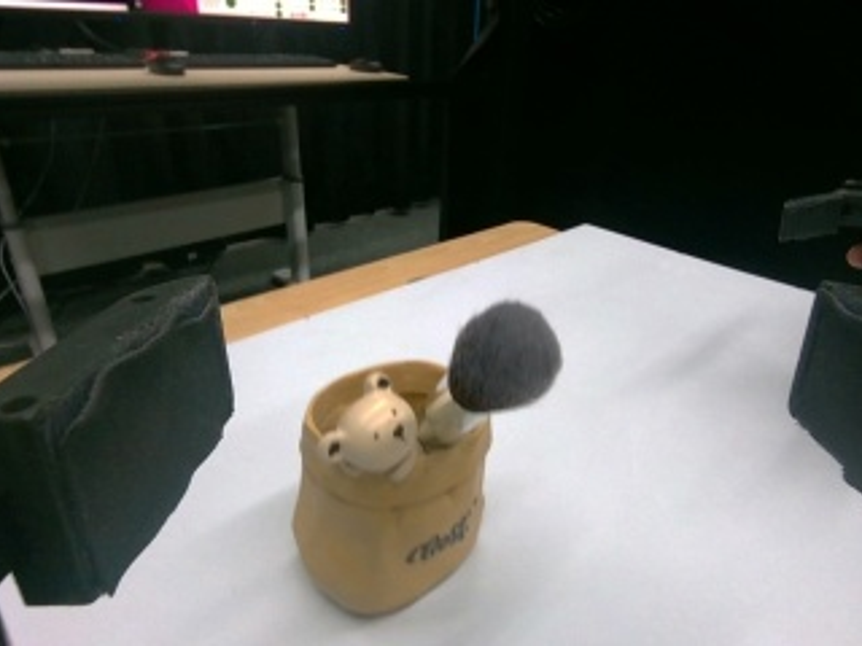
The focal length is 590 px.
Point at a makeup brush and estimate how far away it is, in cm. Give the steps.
Pixel: (499, 364)
Endpoints: (460, 331), (500, 408)
Apparent size = √((500 - 460)² + (408 - 331)²) = 87 px
Actual size ≈ 2.4 cm
Depth = focal length · actual size / apparent size = 590 · 2.4 / 87 = 16.3 cm
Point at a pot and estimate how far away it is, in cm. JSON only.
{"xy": [386, 520], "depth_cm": 21.9}
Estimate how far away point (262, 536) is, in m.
0.276
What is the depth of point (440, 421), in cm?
20.7
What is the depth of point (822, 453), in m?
0.357
